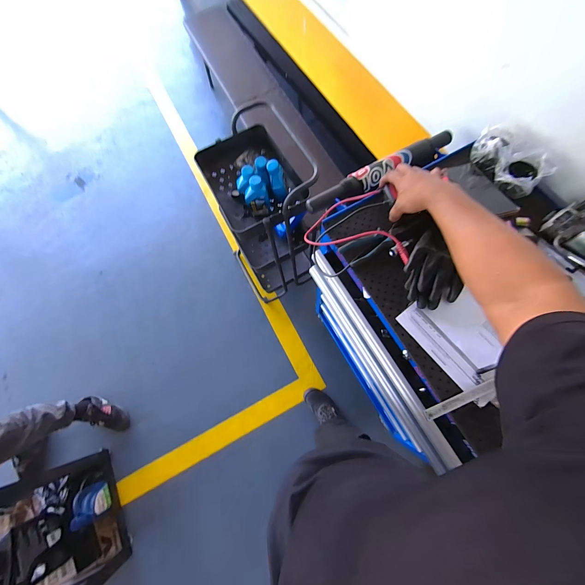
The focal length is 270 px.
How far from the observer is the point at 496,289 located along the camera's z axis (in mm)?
346

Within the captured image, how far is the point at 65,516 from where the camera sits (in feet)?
3.739

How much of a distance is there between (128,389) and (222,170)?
3.902ft

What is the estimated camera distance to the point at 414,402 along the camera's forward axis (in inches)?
21.03

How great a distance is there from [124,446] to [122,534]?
0.342 metres

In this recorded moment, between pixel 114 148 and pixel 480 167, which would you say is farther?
pixel 114 148

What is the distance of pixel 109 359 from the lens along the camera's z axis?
141.9 centimetres

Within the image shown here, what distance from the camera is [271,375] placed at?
1417 mm

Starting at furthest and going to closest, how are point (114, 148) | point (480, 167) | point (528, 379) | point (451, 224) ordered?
point (114, 148) → point (480, 167) → point (451, 224) → point (528, 379)

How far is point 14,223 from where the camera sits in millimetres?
1654

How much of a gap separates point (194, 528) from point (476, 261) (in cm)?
167.0

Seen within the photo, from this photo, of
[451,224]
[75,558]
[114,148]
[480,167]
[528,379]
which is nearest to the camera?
[528,379]

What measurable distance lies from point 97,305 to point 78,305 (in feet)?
0.315

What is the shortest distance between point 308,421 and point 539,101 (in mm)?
1343

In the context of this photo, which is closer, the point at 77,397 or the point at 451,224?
the point at 451,224

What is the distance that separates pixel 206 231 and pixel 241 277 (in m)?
0.404

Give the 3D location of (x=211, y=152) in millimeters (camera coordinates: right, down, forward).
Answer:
(-290, -505, 971)

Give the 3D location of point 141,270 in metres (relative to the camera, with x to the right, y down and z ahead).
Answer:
(-0.919, -0.133, 1.638)

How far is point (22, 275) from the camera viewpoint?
5.125 feet

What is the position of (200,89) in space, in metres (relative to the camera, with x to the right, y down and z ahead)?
(-0.672, -1.492, 1.978)

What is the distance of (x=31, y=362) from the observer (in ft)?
4.663

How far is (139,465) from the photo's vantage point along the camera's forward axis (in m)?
1.319

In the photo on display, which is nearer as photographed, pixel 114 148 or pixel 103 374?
pixel 103 374
